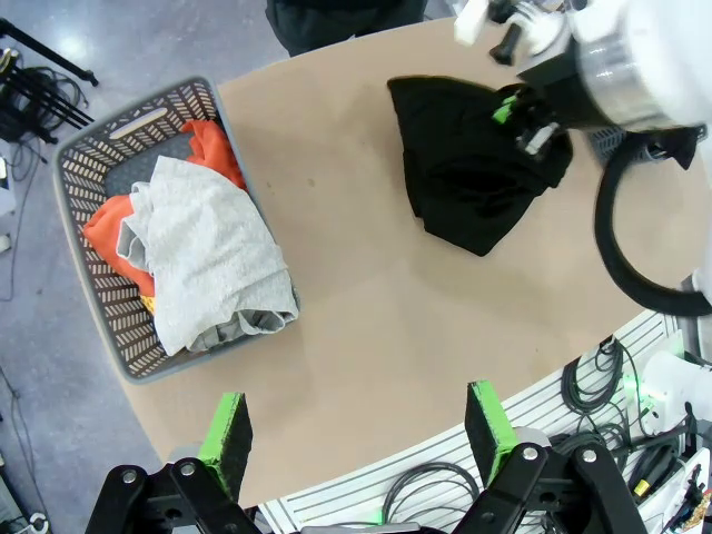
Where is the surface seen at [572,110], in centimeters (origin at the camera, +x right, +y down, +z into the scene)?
(15.6, -11.3, 24.2)

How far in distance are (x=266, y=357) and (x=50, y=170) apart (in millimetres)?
1482

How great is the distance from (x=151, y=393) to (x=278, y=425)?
0.637 feet

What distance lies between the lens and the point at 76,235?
0.389m

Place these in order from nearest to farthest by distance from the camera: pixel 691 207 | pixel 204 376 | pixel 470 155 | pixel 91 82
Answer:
pixel 470 155 < pixel 204 376 < pixel 691 207 < pixel 91 82

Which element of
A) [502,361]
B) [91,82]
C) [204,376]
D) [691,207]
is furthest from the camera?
[91,82]

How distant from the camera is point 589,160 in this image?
1.914 feet

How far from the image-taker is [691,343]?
77.7 cm

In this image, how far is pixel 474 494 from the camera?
716 mm

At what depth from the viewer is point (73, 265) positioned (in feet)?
4.351

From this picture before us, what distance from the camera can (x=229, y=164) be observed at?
43.6cm

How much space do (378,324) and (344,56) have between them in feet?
1.296

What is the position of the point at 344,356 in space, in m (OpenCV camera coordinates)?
(-0.013, 0.120, 0.547)

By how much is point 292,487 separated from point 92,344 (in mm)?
1231

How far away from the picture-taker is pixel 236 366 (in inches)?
20.94

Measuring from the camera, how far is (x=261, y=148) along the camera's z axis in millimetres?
529

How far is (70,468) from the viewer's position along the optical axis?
132.2 cm

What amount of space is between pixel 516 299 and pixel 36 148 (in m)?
1.864

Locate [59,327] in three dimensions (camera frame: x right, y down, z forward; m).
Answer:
(-1.204, 0.238, 1.321)

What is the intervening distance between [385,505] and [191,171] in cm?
67.3

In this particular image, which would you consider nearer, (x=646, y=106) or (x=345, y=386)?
(x=646, y=106)

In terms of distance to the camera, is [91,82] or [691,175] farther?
[91,82]

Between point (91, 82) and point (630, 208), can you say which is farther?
point (91, 82)
